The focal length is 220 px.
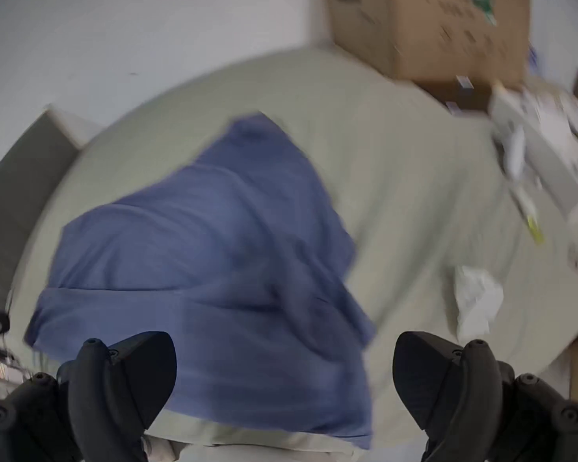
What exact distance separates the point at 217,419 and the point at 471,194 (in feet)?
1.268

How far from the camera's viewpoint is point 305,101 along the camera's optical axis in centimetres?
40.6

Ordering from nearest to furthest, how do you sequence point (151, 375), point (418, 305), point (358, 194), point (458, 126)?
point (151, 375) → point (418, 305) → point (358, 194) → point (458, 126)

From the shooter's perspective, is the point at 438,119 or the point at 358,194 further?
the point at 438,119

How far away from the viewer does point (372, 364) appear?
0.164 metres

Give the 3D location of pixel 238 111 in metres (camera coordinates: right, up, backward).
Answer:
(-0.108, 0.260, -0.436)

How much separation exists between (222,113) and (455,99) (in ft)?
1.752

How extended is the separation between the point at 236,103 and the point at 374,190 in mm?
399

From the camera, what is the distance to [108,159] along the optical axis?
1.703ft

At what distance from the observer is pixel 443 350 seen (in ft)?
0.191

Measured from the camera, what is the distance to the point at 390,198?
0.249 m

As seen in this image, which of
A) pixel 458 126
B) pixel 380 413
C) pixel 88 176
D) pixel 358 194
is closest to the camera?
pixel 380 413

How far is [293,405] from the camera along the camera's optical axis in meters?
0.151

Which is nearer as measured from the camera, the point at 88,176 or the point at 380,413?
the point at 380,413

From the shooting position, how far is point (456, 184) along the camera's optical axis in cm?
24.2

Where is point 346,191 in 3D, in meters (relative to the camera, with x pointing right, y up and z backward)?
(0.071, 0.049, -0.266)

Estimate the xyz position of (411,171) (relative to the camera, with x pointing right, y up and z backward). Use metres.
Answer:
(0.164, 0.079, -0.265)

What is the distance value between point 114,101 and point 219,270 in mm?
1221

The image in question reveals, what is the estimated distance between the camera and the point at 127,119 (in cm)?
72.0

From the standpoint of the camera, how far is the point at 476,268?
0.183m

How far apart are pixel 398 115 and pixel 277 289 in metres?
0.358

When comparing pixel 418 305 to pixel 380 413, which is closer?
pixel 380 413

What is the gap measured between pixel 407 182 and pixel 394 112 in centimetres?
18.2
